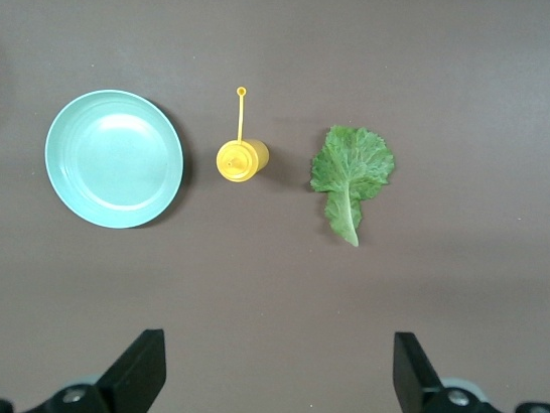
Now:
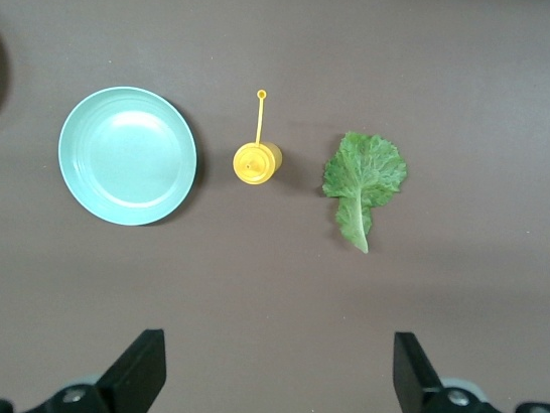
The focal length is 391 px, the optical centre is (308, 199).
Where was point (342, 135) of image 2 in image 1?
[328, 129]
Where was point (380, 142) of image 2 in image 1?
[366, 135]
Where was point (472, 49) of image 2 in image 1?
[455, 37]
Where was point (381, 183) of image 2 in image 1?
[369, 176]
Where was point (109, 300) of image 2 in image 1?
[103, 304]
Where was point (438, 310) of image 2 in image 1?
[432, 301]
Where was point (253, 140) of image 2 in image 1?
[235, 138]
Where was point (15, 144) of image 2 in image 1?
[2, 152]
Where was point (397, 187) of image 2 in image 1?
[385, 179]
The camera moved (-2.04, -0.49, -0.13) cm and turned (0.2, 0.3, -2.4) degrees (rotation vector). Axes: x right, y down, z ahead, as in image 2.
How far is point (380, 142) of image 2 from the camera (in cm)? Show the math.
Same point in image 1: (366, 135)
Lens distortion: small
Corrected for the turn = (366, 135) rotated by (-0.2, -0.3, 2.4) degrees = (366, 139)
Parallax in x = 366 - 380 = -14 px
Pixels from centre = 366 - 308 = 58 px
Depth = (focal length * move right - pixels from centre * move ahead) / parallax = (391 * (-2.04) - 58 * (-0.13)) / (-14) = (-797.64 - (-7.54)) / (-14) = -790.1 / (-14) = 56.4 cm
